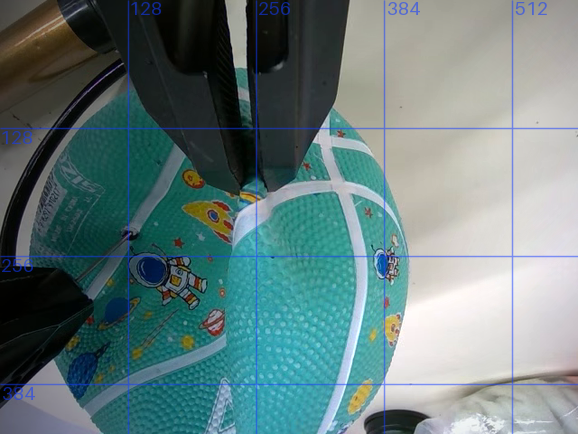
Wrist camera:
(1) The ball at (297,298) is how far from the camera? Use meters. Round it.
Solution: 0.09 metres
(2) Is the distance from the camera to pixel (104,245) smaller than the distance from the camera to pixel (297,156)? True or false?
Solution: False
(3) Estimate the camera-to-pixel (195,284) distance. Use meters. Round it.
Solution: 0.17 metres
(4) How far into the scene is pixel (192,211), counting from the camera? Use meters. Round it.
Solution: 0.17 metres
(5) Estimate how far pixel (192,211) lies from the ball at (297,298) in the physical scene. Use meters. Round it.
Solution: 0.09 metres
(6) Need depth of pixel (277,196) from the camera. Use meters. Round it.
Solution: 0.10 metres
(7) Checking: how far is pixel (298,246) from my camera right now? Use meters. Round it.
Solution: 0.10 metres
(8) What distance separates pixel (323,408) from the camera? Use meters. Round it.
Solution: 0.10 metres
